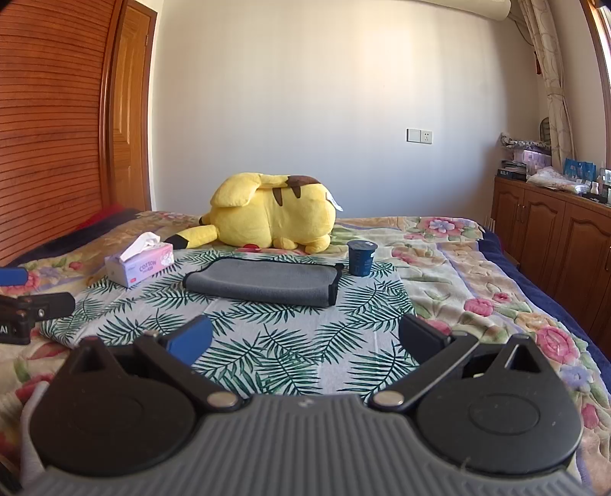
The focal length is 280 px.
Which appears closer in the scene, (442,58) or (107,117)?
(107,117)

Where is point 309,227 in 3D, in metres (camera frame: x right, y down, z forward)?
(0.005, -0.066, 0.797)

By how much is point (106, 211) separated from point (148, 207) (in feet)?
3.570

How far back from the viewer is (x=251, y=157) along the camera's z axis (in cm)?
177.1

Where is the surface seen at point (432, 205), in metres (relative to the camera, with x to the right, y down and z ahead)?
(0.821, -0.298, 1.713)

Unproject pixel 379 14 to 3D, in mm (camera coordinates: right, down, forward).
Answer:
(469, -1545, 1320)

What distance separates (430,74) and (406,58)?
18.0 centimetres

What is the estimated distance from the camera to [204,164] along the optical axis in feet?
5.984

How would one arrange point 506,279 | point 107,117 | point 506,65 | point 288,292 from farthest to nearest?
point 506,65, point 107,117, point 506,279, point 288,292

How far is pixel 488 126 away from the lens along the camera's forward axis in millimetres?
1466

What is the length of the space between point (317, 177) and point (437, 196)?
0.796 meters

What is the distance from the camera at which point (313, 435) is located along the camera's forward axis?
4.6 centimetres

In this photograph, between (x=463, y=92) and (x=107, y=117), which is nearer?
(x=107, y=117)

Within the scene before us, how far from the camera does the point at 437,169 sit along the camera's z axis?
1631mm

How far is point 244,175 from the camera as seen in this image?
32.22 inches

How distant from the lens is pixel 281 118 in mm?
1661

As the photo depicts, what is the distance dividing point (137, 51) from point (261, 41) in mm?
935

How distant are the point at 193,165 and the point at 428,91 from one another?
1670mm

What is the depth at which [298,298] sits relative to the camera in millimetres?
484

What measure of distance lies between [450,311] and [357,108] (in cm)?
148.0

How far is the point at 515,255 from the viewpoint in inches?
52.54

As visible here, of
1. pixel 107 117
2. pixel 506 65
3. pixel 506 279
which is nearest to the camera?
pixel 506 279

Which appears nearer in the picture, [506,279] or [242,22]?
[506,279]
